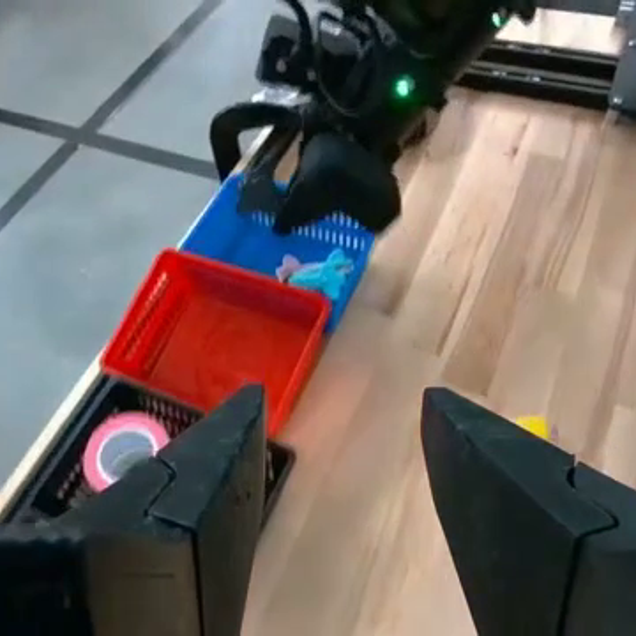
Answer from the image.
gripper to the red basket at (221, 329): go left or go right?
left

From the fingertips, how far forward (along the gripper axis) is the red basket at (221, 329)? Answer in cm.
36.7 centimeters

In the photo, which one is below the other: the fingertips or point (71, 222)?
the fingertips

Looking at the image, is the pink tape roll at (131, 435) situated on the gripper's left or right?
left

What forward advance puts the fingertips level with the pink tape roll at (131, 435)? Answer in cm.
25.7 centimeters

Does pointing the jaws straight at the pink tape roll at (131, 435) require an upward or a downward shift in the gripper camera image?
down

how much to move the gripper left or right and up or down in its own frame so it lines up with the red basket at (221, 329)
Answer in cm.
left: 7.4 centimeters, then down: 11.9 centimeters

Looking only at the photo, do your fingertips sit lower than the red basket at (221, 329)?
yes

